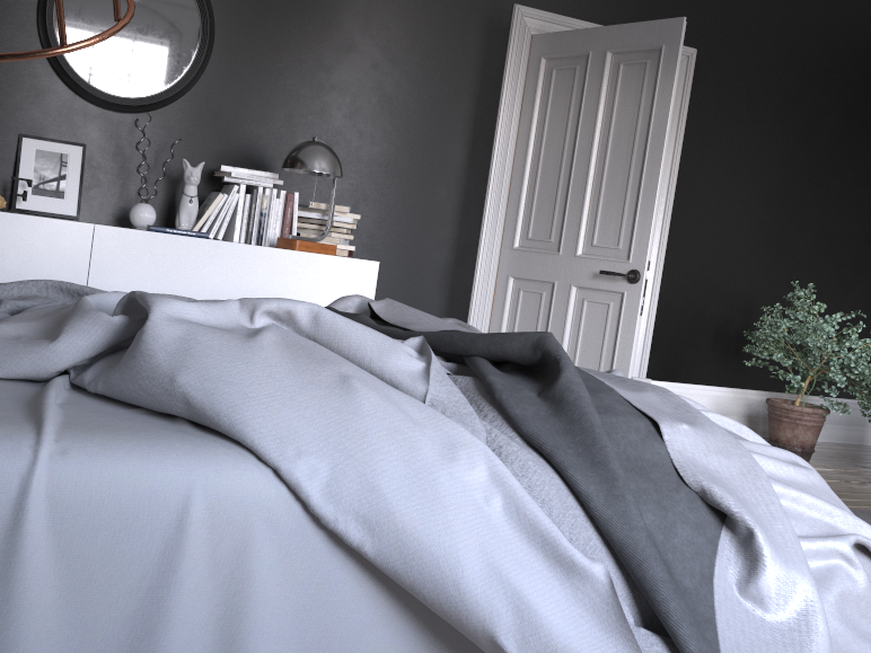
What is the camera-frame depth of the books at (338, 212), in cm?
553.9
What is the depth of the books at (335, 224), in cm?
551.7
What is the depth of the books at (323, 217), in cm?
552.2
